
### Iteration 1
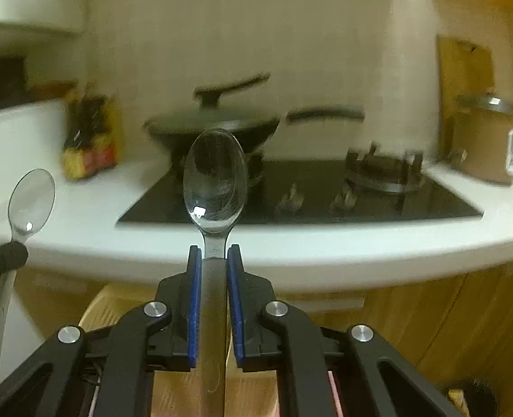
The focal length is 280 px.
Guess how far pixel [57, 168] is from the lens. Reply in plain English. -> Around 669 millimeters.
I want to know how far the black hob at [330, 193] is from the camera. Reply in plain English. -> The camera is 561 millimeters from the black hob at [330, 193].
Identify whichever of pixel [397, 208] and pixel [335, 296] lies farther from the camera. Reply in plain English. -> Pixel [397, 208].
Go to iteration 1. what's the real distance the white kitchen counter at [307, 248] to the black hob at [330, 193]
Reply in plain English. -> I'd say 208 millimeters.
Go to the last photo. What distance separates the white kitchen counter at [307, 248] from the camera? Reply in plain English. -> Close to 390 millimeters.

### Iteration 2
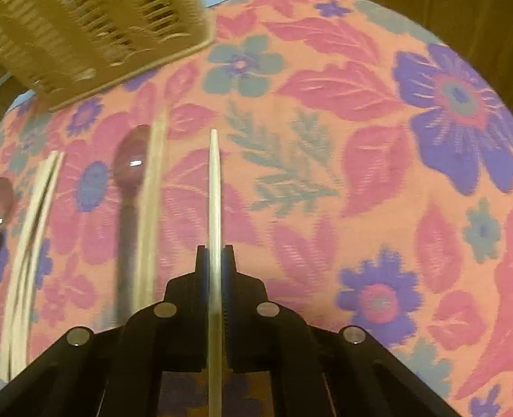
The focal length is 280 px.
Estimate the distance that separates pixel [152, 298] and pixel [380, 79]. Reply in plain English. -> Roughly 185 millimeters in a straight line.
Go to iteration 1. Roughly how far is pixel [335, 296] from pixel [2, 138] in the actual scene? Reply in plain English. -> I get 784 millimeters.
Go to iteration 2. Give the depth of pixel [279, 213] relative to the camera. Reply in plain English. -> The camera is 135 millimeters from pixel [279, 213].

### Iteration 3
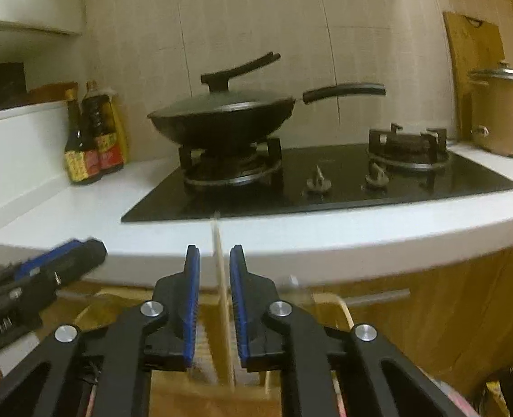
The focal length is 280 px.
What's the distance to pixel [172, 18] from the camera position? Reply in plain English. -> Approximately 690 millimeters.
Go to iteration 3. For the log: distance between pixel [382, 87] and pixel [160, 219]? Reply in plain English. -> About 474 millimeters.

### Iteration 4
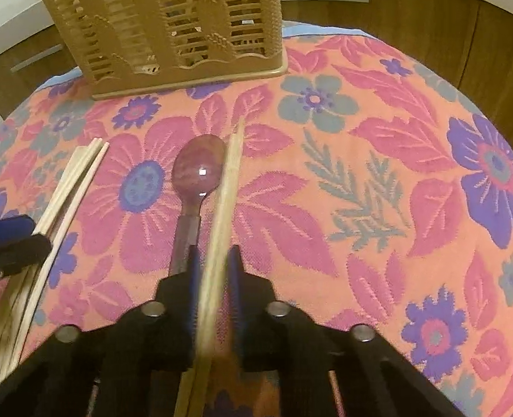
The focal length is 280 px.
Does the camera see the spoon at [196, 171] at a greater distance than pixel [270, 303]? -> yes
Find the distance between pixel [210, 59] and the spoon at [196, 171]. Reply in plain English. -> Around 98 millimeters.
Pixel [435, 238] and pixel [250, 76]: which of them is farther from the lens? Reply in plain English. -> Pixel [250, 76], by depth.
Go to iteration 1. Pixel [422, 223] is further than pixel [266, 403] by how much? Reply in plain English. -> Roughly 219 millimeters.
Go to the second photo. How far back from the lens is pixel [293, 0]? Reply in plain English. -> Pixel [293, 0] sits about 194 millimeters away.
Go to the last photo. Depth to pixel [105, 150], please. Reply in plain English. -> Pixel [105, 150] sits about 175 millimeters away.
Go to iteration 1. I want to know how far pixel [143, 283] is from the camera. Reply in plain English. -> About 388 millimeters from the camera.
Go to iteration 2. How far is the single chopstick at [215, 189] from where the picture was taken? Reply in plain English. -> Estimated at 144 millimeters.
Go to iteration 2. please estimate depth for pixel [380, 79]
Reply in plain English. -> I'd say 150 millimeters.
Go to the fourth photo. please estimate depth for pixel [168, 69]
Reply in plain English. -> The camera is 194 millimeters from pixel [168, 69].
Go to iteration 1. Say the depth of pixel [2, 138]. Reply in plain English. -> 438 millimeters.
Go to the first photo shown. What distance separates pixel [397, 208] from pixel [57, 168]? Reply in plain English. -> Estimated: 890 millimeters.
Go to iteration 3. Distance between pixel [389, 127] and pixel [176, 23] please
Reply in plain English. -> roughly 756 millimeters
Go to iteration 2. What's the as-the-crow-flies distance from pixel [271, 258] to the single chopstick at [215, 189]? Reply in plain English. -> Best guess: 47 millimeters.
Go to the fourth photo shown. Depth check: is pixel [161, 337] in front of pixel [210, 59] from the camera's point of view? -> yes
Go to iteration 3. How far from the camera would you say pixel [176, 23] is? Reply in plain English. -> Somewhere near 700 millimeters.
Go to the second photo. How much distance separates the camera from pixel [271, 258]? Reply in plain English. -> Roughly 129 millimeters from the viewpoint.
